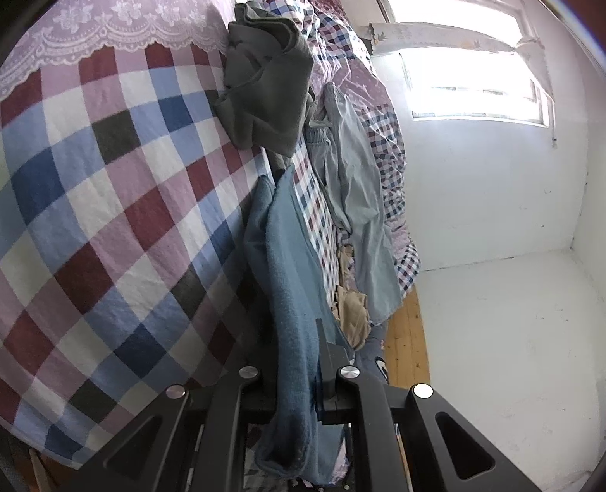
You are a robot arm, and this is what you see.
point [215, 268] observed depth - 0.154 m
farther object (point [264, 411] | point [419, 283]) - Point [419, 283]
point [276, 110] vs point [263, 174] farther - Point [263, 174]
